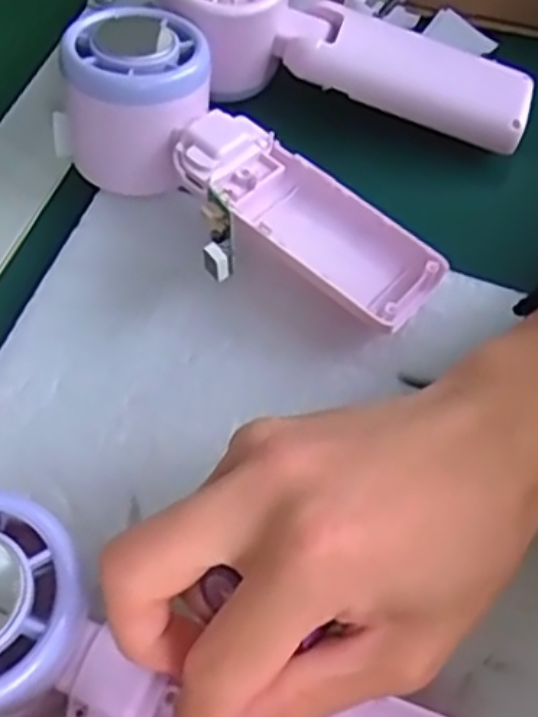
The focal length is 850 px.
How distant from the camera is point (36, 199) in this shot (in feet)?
1.164

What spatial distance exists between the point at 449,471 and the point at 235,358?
110 millimetres

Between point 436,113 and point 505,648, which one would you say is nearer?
point 505,648

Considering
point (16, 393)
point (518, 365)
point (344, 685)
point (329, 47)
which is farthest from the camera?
point (329, 47)

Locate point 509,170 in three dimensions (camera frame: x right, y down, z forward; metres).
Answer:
(0.105, -0.082, 0.361)

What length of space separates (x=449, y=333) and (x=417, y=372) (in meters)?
0.019

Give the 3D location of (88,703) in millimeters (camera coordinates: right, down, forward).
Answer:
(-47, 89, 231)

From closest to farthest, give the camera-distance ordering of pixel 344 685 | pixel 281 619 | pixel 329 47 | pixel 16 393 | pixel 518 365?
pixel 281 619 → pixel 344 685 → pixel 518 365 → pixel 16 393 → pixel 329 47

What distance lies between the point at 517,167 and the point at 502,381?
0.484 feet

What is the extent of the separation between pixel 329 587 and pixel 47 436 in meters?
0.137

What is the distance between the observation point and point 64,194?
350mm

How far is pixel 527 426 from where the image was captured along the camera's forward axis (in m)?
0.238

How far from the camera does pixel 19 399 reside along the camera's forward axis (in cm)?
30.3

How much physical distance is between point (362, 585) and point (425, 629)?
0.091ft

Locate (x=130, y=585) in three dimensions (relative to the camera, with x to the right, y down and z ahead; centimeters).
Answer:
(-3.3, 5.4, 20.9)

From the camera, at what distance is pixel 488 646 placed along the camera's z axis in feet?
0.875

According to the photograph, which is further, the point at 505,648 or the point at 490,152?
the point at 490,152

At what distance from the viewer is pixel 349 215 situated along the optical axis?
0.322 m

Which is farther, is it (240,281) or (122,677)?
(240,281)

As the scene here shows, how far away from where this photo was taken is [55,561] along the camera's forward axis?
0.229 m

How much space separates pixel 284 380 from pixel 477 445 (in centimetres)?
9.4

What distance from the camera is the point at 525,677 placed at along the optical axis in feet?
0.863

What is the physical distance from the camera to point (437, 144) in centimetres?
36.0
